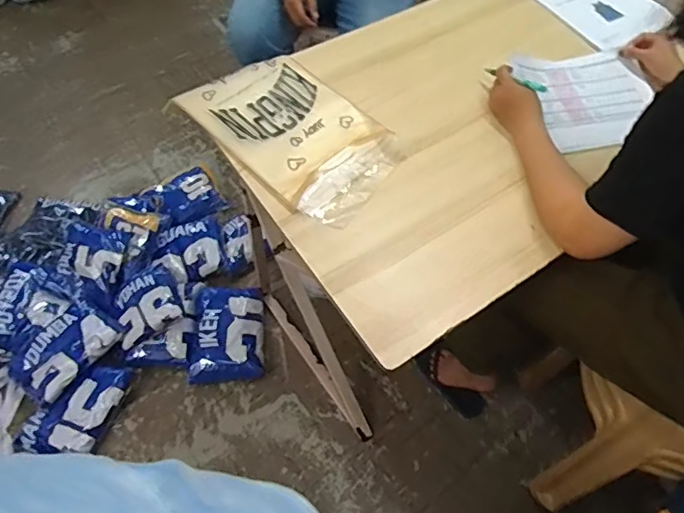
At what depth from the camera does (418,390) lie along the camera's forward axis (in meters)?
1.368

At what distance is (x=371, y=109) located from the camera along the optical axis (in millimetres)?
983

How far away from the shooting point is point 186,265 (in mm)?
1470

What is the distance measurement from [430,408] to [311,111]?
80.1 centimetres

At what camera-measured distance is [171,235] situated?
4.958 feet

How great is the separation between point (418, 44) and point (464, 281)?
531mm

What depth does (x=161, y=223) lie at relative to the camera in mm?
1516

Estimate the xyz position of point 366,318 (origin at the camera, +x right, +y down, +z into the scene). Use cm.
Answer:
(3.4, 8.9, 77.4)

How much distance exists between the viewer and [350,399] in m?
1.332

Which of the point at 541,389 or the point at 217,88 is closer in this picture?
the point at 217,88

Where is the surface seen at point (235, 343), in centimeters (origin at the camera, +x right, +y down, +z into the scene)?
(-26.7, 22.0, 135.1)

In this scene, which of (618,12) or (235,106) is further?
(618,12)

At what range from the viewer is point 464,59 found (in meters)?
1.065

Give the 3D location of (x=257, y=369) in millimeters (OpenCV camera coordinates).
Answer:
(-214, 287, 1363)

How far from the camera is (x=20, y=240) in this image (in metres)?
1.505

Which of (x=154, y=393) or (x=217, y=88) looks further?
(x=154, y=393)

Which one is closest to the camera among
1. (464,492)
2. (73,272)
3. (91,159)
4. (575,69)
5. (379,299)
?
(379,299)

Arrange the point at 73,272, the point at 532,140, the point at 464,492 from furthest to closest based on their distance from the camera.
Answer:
the point at 73,272
the point at 464,492
the point at 532,140

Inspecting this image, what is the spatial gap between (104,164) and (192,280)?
598 mm

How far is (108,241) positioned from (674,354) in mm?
1280

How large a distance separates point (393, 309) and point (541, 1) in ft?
2.591

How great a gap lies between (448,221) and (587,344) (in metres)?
0.295

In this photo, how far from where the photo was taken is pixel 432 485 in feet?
4.158
